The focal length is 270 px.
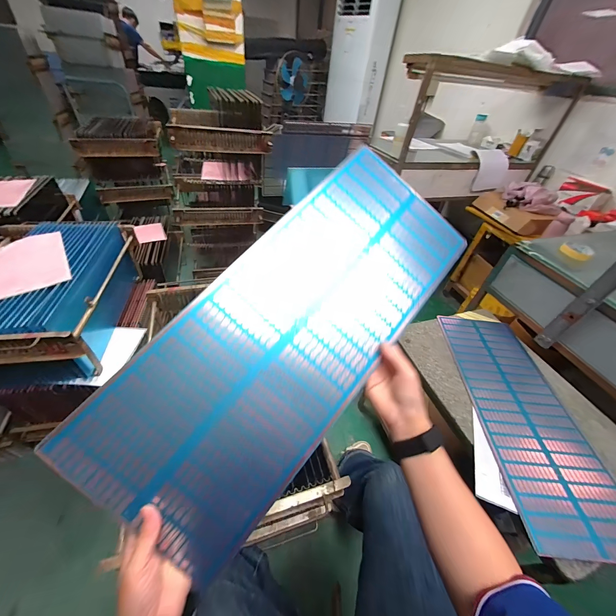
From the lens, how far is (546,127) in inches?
57.68

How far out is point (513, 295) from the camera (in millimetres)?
891

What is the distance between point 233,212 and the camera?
1320 millimetres

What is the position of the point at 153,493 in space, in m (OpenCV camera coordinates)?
(-0.180, 0.215, 0.307)

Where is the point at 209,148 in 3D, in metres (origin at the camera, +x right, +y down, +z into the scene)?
(-0.416, -0.669, 1.113)

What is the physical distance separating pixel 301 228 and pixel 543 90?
2016mm

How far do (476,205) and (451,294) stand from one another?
1.906ft

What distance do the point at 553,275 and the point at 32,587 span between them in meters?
1.71

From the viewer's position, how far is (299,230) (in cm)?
40.5

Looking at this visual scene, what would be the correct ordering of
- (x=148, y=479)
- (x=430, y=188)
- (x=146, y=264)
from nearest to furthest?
(x=148, y=479), (x=146, y=264), (x=430, y=188)

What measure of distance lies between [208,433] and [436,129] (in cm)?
275.0

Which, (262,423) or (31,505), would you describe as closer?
(262,423)

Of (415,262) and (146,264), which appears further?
(146,264)

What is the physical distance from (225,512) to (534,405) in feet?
2.94

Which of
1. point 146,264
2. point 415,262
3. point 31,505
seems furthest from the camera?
point 146,264

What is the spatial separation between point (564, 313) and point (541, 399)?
25.2 cm

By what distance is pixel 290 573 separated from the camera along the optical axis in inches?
31.24

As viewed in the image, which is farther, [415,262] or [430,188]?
[430,188]

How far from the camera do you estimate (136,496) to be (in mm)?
304

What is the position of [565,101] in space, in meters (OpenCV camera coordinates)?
(1.350, -1.083, 1.399)

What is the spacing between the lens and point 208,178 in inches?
50.68

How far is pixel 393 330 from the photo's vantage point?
40.7cm

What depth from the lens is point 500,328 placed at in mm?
945
